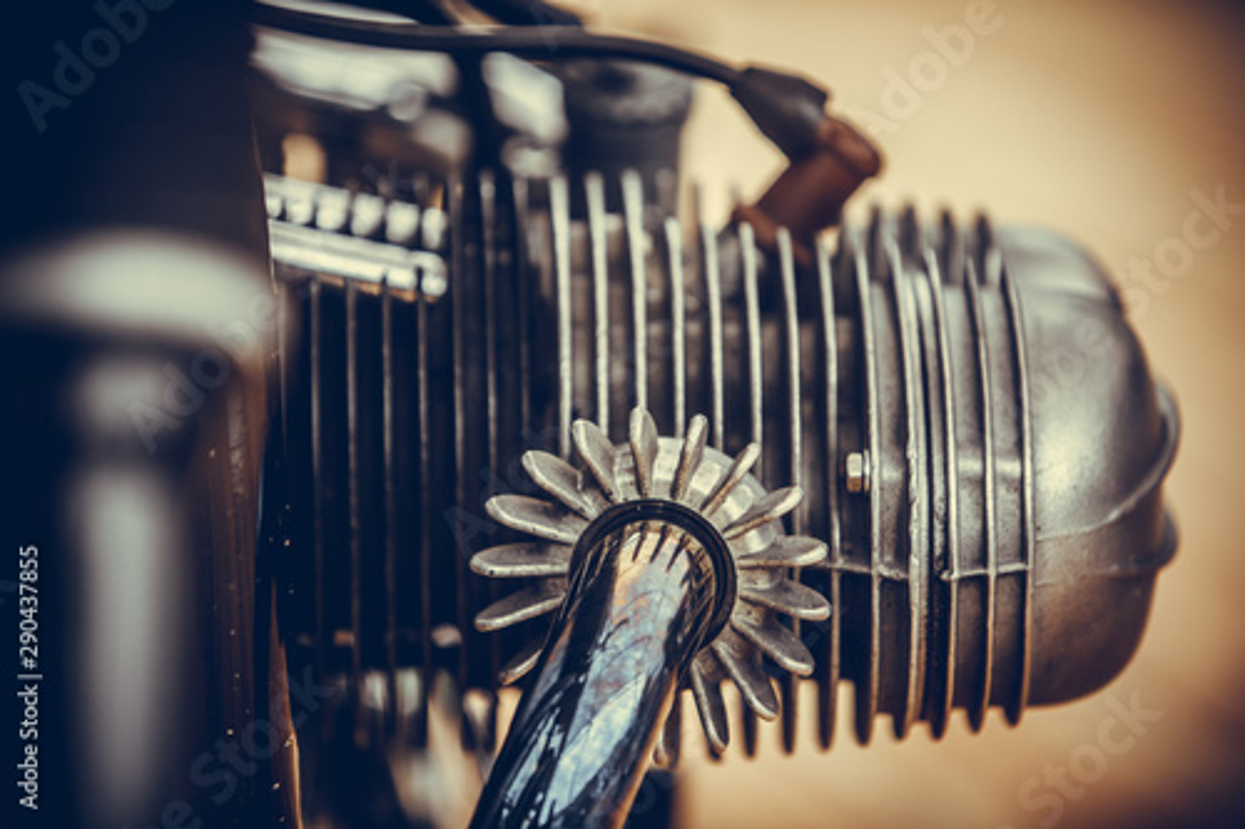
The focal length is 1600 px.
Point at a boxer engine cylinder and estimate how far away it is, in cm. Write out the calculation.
Pixel: (778, 359)
Edge pixels: (285, 397), (1159, 486)
Apparent span = √((1159 − 285)² + (486 − 397)²) = 879 px
Real span ≈ 26.6 cm
Distance from the camera = focal length × real span ÷ apparent span = 1600 × 26.6 ÷ 879 = 48.4 cm
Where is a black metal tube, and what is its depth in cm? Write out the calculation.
Pixel: (608, 668)
Edge pixels: (529, 827), (685, 509)
Apparent span = √((685 − 529)² + (827 − 509)²) = 354 px
Real span ≈ 8.8 cm
Distance from the camera = focal length × real span ÷ apparent span = 1600 × 8.8 ÷ 354 = 39.8 cm
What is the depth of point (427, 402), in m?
0.493
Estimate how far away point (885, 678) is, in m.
0.480
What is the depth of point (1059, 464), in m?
0.461
